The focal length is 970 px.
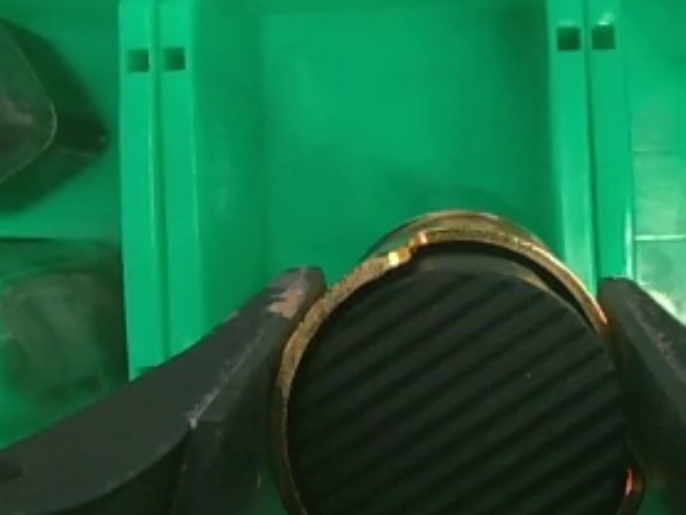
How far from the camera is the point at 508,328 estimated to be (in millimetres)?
106

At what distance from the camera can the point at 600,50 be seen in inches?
10.26

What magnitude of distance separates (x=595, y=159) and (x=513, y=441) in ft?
0.556

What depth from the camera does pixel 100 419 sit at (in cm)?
9.5

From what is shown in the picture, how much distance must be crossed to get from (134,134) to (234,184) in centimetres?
4.1

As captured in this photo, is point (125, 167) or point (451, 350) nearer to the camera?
point (451, 350)

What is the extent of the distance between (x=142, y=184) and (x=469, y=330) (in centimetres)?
18.8

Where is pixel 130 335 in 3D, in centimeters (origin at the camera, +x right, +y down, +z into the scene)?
(-5.8, 2.1, 28.2)

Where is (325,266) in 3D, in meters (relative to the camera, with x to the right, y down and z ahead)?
(-0.005, 0.003, 0.349)

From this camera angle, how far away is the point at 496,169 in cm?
34.0

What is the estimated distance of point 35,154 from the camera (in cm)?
32.1

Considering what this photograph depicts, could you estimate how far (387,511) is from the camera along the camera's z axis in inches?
4.27

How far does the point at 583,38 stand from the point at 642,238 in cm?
9.8

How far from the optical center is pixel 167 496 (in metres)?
0.080

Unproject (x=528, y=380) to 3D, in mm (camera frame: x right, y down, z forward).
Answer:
(20, 13, 106)

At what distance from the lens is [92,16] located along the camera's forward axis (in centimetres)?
34.7

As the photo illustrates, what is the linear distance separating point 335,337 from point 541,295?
0.023m

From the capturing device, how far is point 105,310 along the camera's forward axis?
0.297 meters

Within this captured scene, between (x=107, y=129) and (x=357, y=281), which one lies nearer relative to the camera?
(x=357, y=281)

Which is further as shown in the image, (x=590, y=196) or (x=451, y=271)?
(x=590, y=196)

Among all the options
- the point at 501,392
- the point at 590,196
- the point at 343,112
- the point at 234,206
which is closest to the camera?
the point at 501,392

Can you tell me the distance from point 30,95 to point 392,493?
24.5 cm

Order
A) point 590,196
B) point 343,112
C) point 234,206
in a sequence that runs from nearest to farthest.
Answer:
point 590,196 < point 234,206 < point 343,112
